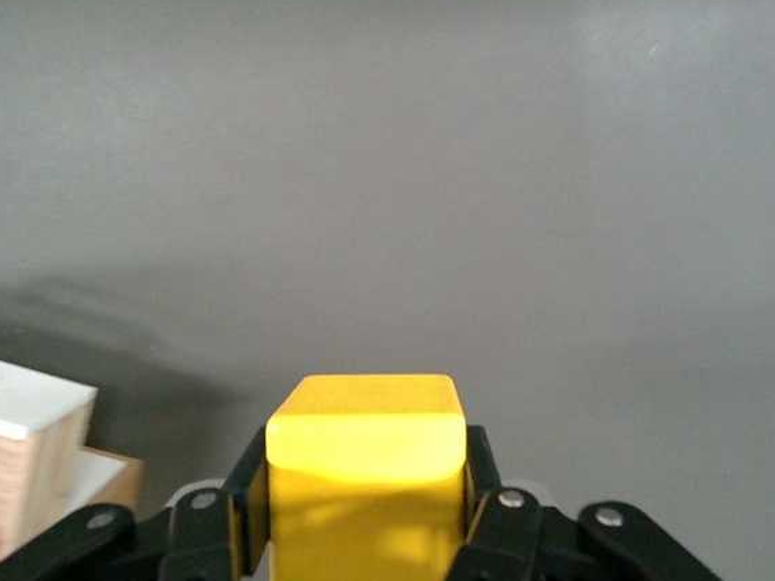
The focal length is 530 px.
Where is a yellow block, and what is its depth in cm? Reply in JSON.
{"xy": [366, 449], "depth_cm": 13.4}
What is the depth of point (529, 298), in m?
0.527
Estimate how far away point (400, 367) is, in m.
0.540
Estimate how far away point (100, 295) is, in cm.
53.3
